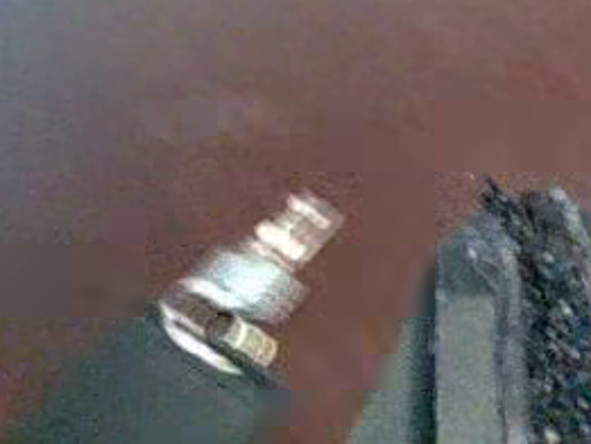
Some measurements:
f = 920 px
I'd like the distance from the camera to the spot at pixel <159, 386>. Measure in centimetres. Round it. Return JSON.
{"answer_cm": 25}
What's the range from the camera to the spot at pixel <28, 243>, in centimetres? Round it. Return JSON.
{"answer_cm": 29}
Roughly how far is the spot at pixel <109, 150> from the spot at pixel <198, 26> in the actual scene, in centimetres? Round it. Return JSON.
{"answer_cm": 7}
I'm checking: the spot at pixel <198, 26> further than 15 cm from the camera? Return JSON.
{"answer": true}
